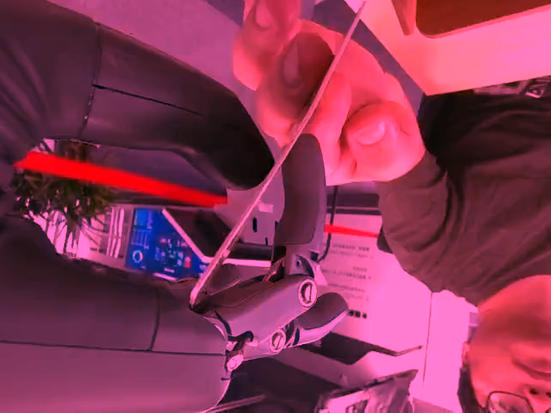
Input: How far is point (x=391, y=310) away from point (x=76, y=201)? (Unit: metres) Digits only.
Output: 3.86
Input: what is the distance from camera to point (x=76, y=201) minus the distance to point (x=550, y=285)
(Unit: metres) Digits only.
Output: 1.84
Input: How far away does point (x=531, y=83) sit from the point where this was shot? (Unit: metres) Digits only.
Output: 0.56
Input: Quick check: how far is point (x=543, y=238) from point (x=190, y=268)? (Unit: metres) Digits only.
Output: 5.50
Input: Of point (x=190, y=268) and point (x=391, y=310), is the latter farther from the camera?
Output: No
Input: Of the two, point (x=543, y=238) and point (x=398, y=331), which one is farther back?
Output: point (x=398, y=331)
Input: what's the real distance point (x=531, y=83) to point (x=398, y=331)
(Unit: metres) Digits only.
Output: 4.58
